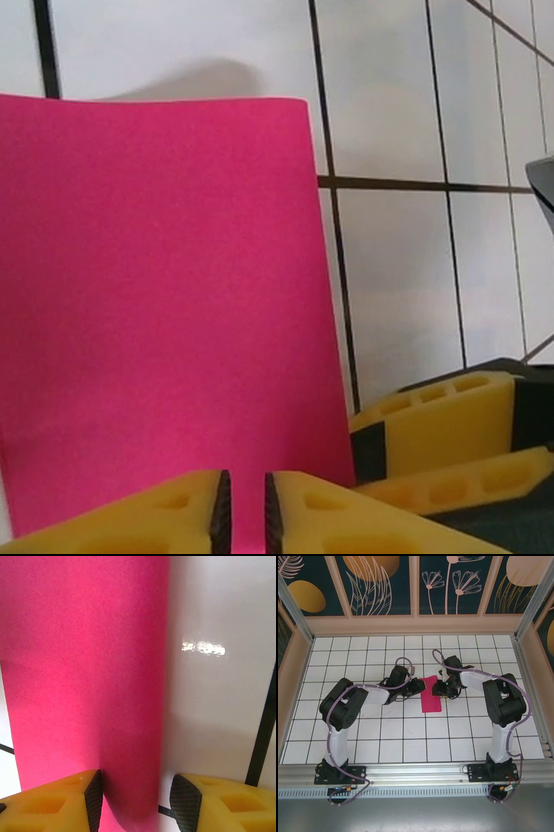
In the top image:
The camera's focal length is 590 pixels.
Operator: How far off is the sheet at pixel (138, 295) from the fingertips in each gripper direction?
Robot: My fingers reach the sheet at pixel (138, 295) once I move 2.3 cm to the left, 1.4 cm up and 4.2 cm forward.
